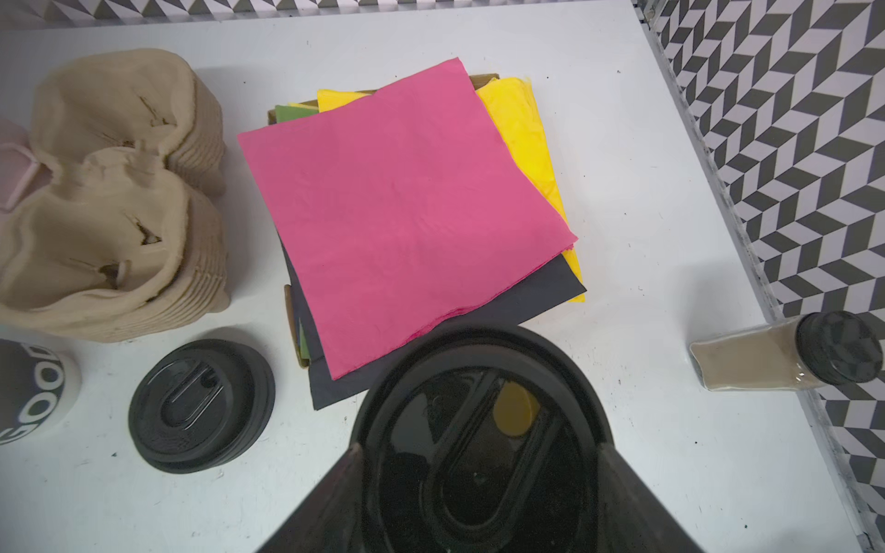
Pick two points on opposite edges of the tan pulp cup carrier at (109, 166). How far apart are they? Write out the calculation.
Actual span ≈ 21.5 cm
Opposite edges: (106, 54), (115, 341)
Apparent span = √((115 − 106)² + (341 − 54)²) = 287 px
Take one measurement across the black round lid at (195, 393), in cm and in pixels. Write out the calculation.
Actual span ≈ 8.6 cm
Opposite edges: (174, 350), (229, 460)
Apparent span = √((229 − 174)² + (460 − 350)²) = 123 px
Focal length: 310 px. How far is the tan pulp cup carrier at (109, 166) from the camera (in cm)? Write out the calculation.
Distance = focal length × actual span / apparent span = 310 × 21.5 / 287 = 23.2 cm
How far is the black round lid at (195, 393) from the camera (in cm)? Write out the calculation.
Distance = focal length × actual span / apparent span = 310 × 8.6 / 123 = 21.7 cm
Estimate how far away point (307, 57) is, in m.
0.361
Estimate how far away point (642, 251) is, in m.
0.317
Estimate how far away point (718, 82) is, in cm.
40.2
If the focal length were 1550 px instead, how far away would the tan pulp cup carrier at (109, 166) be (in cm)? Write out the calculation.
Distance = focal length × actual span / apparent span = 1550 × 21.5 / 287 = 116.1 cm
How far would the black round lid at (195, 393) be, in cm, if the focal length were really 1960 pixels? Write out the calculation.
Distance = focal length × actual span / apparent span = 1960 × 8.6 / 123 = 137.0 cm
